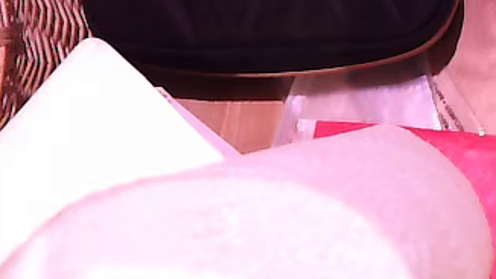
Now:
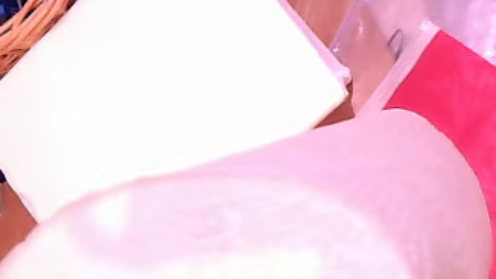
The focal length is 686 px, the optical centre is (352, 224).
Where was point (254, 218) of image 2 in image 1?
moved
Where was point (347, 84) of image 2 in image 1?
hidden
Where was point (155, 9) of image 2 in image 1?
[66, 159]
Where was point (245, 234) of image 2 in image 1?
moved
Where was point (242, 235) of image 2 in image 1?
moved
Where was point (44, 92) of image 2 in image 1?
out of view
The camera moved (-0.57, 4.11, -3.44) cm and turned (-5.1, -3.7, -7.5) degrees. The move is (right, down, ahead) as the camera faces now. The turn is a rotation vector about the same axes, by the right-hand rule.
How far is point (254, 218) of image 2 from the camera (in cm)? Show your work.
Same point in image 1: it moved, so can't triangulate
Depth by eye ≈ 11.4 cm
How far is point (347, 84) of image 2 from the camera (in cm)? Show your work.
Same point in image 1: hidden, so can't triangulate
Depth by eye ≈ 47.0 cm
